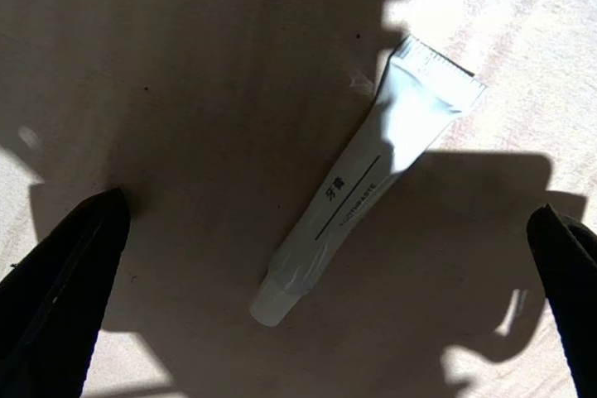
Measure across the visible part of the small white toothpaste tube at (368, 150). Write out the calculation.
Actual size ≈ 5.9 cm
Edge pixels: (269, 263), (450, 59)
Size in pixels = √((450 - 269)² + (263 - 59)²) = 273 px
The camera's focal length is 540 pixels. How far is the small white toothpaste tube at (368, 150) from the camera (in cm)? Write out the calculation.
Distance from the camera = focal length × actual size / size in pixels = 540 × 5.9 / 273 = 11.7 cm
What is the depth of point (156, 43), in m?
0.103
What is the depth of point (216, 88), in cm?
10.7
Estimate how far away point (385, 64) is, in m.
0.105
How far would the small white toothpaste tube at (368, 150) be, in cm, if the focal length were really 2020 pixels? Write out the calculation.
Distance from the camera = focal length × actual size / size in pixels = 2020 × 5.9 / 273 = 43.7 cm
